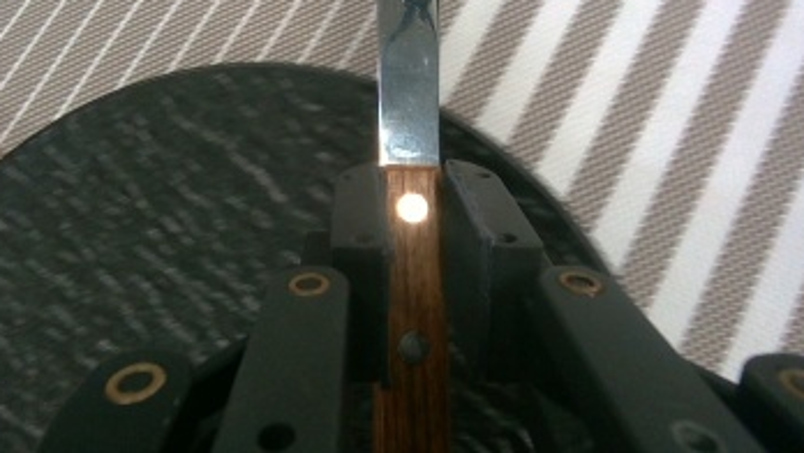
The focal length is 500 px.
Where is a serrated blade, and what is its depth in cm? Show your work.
Pixel: (419, 100)
Endpoints: (380, 32), (437, 32)
Size in the image = 437 − 380 = 57 px
Physical size ≈ 1.2 cm
Depth = focal length × physical size / size in the image = 500 × 1.2 / 57 = 10.5 cm
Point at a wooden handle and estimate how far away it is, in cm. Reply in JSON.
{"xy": [412, 400], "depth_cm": 8.7}
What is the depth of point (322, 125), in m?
0.142
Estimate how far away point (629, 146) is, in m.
0.155
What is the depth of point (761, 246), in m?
0.146
